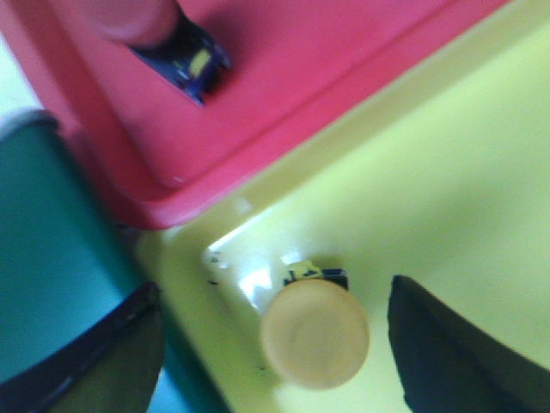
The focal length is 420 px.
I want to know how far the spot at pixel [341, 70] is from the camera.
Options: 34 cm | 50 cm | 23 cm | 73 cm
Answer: 23 cm
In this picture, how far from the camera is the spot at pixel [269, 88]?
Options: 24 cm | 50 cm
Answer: 24 cm
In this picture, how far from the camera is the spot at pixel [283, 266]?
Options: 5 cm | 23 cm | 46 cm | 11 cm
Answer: 23 cm
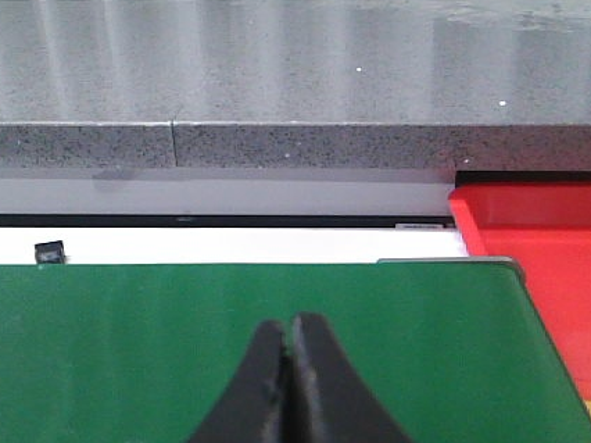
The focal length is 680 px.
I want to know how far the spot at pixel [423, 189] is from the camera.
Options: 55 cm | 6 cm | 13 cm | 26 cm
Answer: 55 cm
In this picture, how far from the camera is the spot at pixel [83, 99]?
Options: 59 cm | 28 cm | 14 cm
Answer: 59 cm
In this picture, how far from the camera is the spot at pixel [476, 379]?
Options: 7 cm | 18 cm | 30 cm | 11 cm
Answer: 30 cm
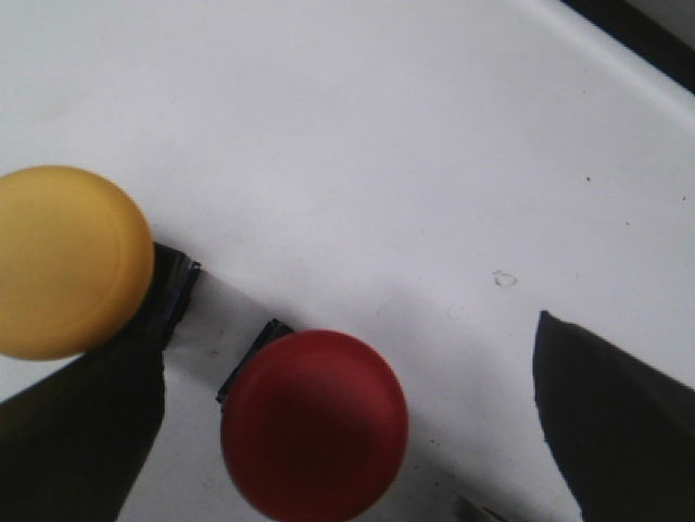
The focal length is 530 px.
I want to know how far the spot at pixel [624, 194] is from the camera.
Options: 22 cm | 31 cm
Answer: 22 cm
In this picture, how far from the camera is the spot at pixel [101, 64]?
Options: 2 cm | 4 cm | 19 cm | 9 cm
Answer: 19 cm
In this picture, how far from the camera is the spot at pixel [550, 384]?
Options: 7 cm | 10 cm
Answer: 10 cm
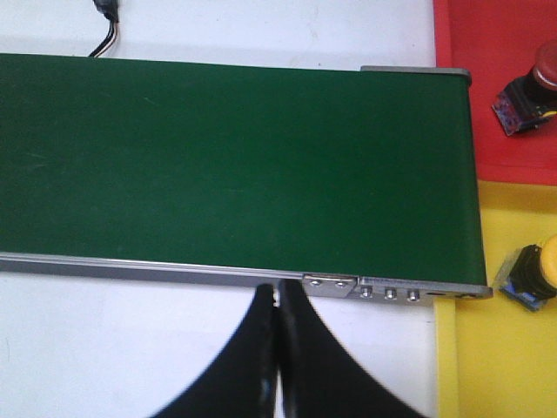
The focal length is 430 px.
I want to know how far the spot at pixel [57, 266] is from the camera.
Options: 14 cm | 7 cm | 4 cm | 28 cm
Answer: 28 cm
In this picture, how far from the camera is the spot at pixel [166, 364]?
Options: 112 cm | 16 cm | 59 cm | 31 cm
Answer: 31 cm
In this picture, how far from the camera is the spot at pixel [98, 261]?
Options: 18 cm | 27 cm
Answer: 27 cm
